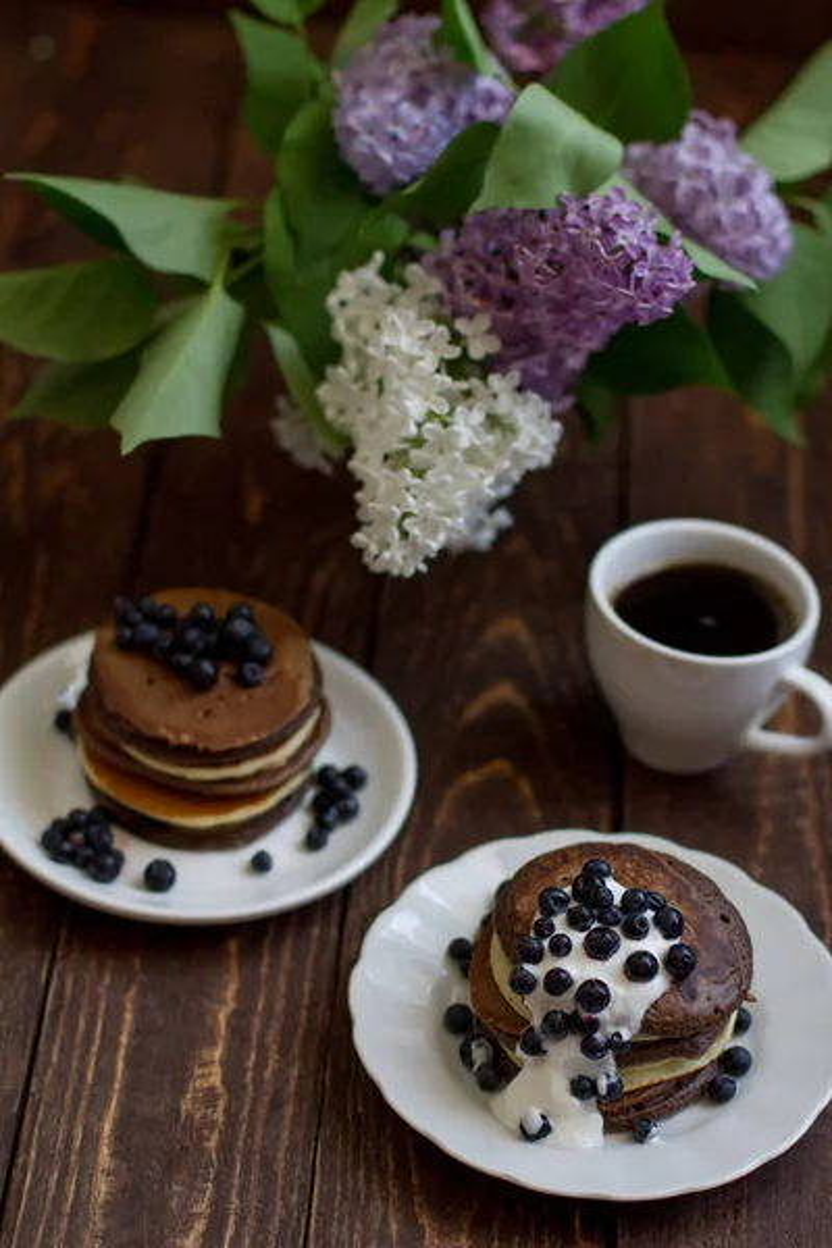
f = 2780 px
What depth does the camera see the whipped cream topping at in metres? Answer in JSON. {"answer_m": 0.951}
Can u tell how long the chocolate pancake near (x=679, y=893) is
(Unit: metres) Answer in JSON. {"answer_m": 0.087}
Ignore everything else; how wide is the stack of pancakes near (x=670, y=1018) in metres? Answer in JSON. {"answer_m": 0.094}
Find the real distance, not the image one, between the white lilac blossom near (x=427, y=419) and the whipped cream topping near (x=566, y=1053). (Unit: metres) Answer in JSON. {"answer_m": 0.259}
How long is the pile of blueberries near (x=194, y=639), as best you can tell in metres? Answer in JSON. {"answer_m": 0.061}
